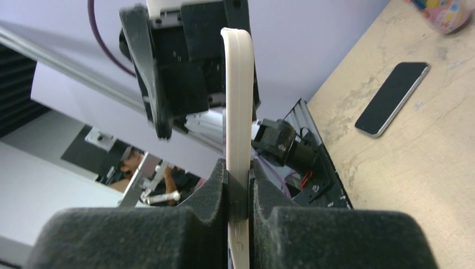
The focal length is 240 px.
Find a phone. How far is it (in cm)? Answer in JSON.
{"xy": [392, 98], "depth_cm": 42.2}
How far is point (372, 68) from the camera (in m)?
0.53
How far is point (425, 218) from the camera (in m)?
0.29
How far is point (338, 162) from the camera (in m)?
0.49
